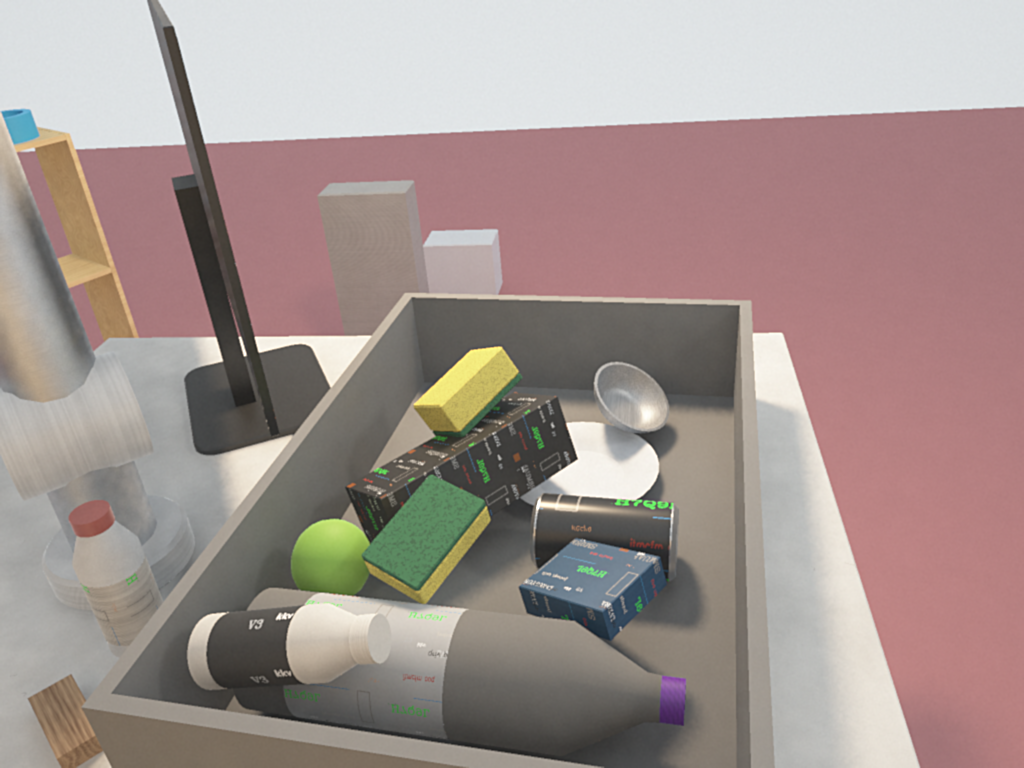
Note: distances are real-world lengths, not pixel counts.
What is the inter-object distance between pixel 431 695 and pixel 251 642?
0.400ft

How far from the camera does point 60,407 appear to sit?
67.4 centimetres

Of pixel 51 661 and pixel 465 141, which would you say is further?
pixel 465 141

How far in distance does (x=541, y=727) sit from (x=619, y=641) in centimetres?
14.4

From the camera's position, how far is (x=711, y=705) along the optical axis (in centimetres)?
60.6

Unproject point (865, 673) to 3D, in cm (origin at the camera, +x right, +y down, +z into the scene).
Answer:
(26.4, 21.6, 62.4)

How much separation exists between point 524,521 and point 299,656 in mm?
322

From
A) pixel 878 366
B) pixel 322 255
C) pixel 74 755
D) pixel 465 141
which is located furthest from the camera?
pixel 465 141

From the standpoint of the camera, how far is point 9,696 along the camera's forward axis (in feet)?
2.188

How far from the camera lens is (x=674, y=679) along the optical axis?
55.8 centimetres

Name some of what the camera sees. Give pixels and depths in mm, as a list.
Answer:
- sponge (468, 392): 768 mm

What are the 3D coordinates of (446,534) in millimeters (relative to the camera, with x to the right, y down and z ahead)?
(-49, 112, 621)

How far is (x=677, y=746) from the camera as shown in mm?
580

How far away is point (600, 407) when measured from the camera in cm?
86.9

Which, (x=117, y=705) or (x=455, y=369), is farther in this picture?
(x=455, y=369)

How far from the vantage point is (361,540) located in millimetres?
662

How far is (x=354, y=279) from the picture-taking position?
2.155 m

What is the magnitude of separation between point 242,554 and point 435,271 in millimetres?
2244
